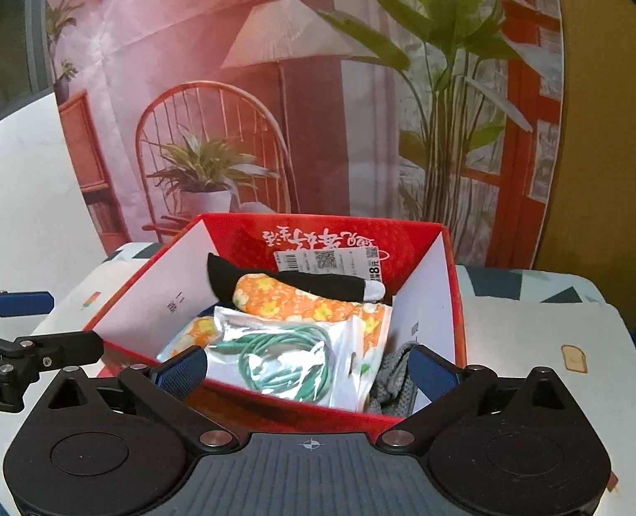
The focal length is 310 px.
1. Estimate the true distance between point <386, 161> and point <336, 39>.
Options: 0.513 m | 0.259 m
0.259 m
2. Say the depth of point <386, 161>.
Options: 0.204 m | 0.288 m | 0.578 m | 0.408 m
0.578 m
3. In this picture, how far from the camera is point <122, 83>?
Options: 0.287 m | 0.409 m | 0.202 m | 0.583 m
0.583 m
